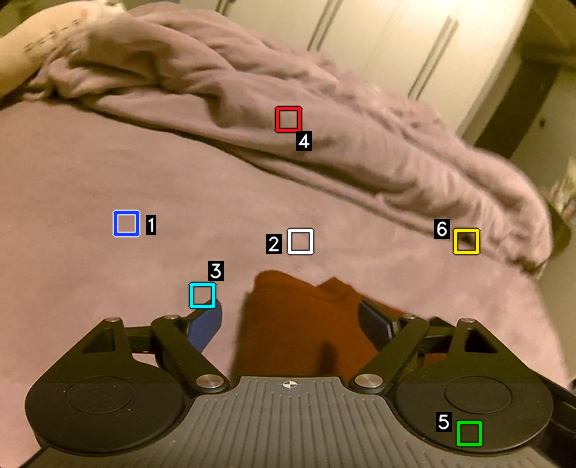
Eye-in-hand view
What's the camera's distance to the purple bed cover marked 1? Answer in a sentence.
The estimated depth of the purple bed cover marked 1 from the camera is 24.2 centimetres.
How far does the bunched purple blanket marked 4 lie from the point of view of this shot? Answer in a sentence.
The z-distance from the camera to the bunched purple blanket marked 4 is 39.0 centimetres.
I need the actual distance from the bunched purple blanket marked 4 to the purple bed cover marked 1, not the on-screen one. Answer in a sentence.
Taking depth into account, the bunched purple blanket marked 4 and the purple bed cover marked 1 are 28.0 centimetres apart.
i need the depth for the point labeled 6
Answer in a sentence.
Relative to the camera, the point labeled 6 sits at a depth of 47.5 centimetres.
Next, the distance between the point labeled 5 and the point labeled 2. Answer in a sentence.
As the crow flies, the point labeled 5 to the point labeled 2 is 28.2 centimetres.
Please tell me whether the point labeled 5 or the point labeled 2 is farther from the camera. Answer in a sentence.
Of the pair the point labeled 5 and the point labeled 2, the one farther out is the point labeled 2.
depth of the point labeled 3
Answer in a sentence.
The point labeled 3 lies at roughly 22.4 centimetres from the camera.
